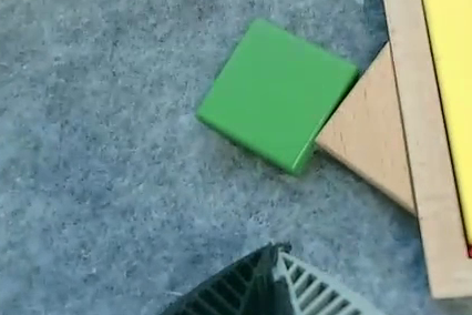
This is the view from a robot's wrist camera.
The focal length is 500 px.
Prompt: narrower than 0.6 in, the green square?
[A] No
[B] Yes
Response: A

